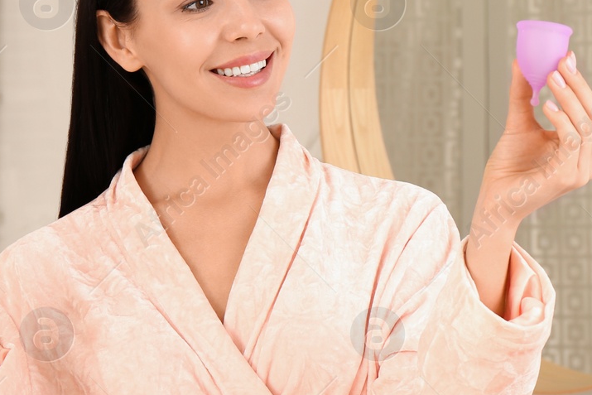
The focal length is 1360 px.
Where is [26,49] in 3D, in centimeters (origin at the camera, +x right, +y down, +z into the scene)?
(-43, -24, 215)

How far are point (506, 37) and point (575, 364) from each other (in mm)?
414

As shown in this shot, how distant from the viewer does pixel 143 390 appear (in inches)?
45.6

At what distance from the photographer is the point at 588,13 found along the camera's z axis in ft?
5.41

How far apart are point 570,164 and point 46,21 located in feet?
4.52

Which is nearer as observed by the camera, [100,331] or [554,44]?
[554,44]

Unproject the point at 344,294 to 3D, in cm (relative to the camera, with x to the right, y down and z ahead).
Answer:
(4, 8, 115)

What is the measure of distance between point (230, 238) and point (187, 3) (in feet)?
0.72

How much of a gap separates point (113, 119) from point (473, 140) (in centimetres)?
60

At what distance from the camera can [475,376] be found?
939mm

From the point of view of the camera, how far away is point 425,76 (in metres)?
1.78

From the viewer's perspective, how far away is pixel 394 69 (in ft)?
5.89

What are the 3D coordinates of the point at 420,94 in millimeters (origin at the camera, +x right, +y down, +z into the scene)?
(161, -134, 1779)

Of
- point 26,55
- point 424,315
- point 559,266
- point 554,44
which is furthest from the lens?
point 26,55

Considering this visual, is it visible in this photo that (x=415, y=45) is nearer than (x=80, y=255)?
No

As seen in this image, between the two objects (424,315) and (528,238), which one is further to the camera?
(528,238)

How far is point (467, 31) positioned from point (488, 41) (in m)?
0.03

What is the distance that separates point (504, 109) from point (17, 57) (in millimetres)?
832

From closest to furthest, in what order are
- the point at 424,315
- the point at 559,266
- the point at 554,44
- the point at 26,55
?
the point at 554,44
the point at 424,315
the point at 559,266
the point at 26,55

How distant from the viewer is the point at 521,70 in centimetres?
92

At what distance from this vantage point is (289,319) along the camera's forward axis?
116 cm

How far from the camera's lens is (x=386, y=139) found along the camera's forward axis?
1.81 metres

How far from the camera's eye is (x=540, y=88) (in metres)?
0.92
